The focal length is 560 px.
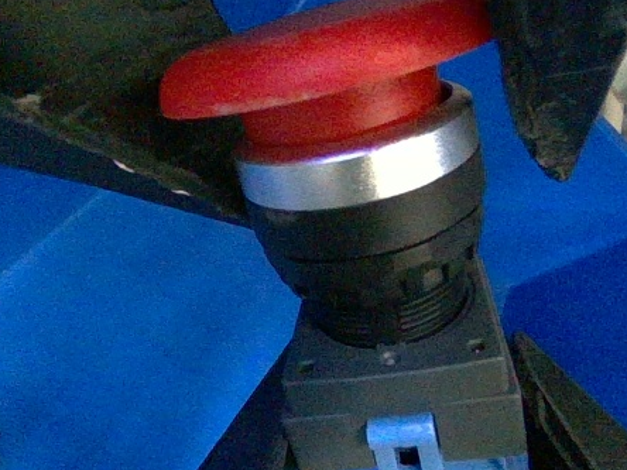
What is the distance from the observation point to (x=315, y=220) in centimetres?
6.6

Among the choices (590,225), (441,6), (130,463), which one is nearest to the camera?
(441,6)

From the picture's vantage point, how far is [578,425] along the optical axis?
6.9 cm

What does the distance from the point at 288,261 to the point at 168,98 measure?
0.080 feet

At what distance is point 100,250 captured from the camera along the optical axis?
1.146 feet

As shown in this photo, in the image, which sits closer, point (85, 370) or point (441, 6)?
point (441, 6)

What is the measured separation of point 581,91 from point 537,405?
0.042m

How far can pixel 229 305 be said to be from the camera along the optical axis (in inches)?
14.99

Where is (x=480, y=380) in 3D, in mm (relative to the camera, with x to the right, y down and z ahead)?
(21, 18, 69)

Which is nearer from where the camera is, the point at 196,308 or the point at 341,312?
the point at 341,312

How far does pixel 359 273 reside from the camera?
6.9 cm

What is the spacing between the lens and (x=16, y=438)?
286 mm

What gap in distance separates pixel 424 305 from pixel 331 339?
1.5 centimetres

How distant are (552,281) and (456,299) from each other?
1.515 ft

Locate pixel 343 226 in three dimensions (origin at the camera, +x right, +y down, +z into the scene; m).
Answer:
(0.004, -0.001, 0.065)

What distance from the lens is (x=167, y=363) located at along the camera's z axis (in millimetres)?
343

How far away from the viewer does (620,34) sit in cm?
5.2

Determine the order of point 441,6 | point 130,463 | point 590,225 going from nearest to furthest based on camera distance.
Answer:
point 441,6 → point 130,463 → point 590,225

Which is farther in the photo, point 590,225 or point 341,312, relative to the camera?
point 590,225

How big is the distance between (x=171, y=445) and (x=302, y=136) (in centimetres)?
29.9

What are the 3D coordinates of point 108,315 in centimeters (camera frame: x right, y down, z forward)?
(-11.8, 4.6, 33.6)

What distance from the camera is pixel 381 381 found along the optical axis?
71mm
